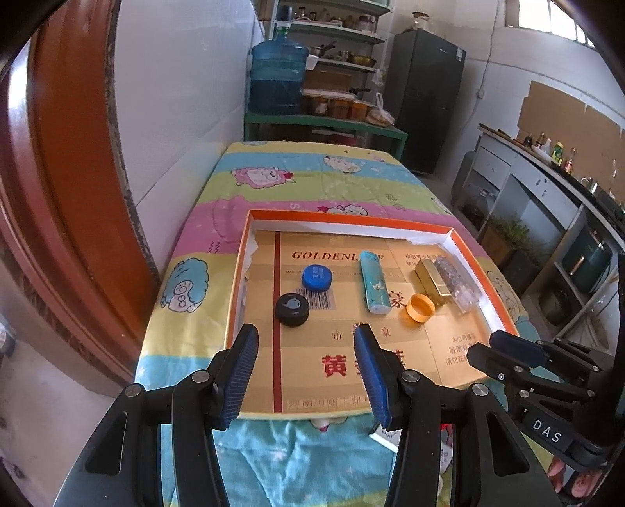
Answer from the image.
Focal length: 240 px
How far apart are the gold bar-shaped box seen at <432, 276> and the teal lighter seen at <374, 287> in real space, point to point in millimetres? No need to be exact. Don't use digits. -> eighty millimetres
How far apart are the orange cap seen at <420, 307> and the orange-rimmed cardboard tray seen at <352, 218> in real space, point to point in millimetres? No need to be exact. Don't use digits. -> one hundred forty-one millimetres
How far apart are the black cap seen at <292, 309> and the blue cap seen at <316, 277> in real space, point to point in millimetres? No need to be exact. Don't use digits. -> forty-six millimetres
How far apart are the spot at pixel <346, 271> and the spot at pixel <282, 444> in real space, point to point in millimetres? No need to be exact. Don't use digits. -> one hundred eighty-nine millimetres
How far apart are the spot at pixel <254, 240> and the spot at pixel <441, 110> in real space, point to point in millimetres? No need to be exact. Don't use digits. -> two thousand three hundred fifty-nine millimetres
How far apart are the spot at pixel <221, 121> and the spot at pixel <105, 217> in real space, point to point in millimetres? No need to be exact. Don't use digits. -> five hundred one millimetres
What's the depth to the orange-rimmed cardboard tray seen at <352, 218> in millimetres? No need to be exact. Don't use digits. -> three hundred four millimetres
